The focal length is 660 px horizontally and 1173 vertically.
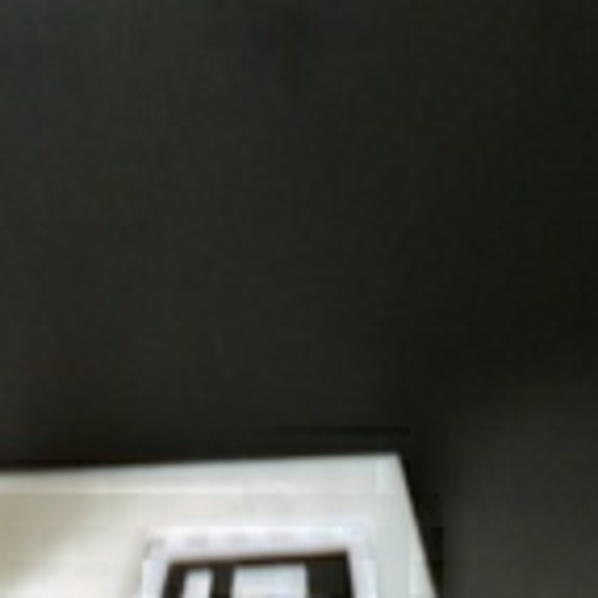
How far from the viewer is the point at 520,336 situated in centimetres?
9.2

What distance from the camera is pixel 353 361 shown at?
92mm

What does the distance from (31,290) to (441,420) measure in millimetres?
58

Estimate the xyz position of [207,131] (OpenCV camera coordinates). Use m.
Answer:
(-0.012, -0.012, 0.089)

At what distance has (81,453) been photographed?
0.094 m

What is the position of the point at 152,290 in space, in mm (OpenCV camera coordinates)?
(-20, -1, 91)

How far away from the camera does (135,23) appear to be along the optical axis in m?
0.087

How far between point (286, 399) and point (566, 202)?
41 mm

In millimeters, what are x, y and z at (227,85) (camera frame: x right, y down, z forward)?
(-9, -16, 88)

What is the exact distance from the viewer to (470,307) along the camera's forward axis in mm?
92

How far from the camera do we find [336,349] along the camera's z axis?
0.092 m

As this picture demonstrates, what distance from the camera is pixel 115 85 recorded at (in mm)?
88

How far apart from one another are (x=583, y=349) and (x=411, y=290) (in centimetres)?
2.5

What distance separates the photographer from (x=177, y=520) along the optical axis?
77 mm

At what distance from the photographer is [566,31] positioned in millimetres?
88

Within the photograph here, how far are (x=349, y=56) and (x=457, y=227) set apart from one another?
0.065 ft

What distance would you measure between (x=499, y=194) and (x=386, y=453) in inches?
1.01

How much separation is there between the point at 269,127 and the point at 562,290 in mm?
42
